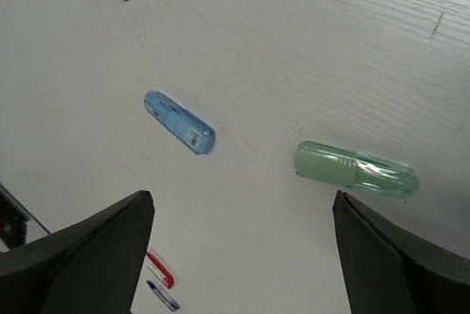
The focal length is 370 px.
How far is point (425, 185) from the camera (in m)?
0.243
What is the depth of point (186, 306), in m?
0.417
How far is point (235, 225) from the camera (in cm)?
34.7
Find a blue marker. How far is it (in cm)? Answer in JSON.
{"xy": [192, 131], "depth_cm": 33.1}
